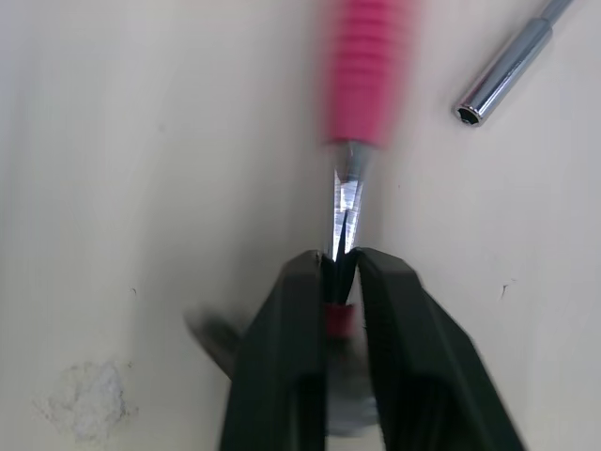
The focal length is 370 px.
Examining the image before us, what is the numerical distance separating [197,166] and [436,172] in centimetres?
7.1

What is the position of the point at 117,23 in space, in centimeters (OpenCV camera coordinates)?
(-6.0, -6.5, 11.8)

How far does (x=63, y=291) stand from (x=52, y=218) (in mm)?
23

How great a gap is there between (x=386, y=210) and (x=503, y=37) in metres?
0.062

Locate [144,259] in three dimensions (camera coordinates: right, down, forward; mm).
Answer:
(-49, 10, 111)

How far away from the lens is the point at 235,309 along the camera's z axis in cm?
10.8

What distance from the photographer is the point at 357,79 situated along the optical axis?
0.312 feet

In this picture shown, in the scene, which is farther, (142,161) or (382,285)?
(142,161)

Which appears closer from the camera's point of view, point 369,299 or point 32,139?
point 369,299

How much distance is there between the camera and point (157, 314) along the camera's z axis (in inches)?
4.34

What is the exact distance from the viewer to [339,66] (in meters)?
0.097

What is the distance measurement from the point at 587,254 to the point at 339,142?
78mm

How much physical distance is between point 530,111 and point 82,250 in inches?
5.53

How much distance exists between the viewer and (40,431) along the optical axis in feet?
0.362

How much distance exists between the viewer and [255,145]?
112 millimetres

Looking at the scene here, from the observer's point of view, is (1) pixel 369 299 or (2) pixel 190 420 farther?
(2) pixel 190 420

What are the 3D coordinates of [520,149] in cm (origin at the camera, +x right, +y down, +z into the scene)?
(6.3, -2.2, 10.8)

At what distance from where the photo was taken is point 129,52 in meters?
0.117

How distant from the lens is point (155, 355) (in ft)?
0.360

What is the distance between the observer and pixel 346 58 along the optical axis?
3.78 inches

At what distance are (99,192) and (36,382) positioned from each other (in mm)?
61
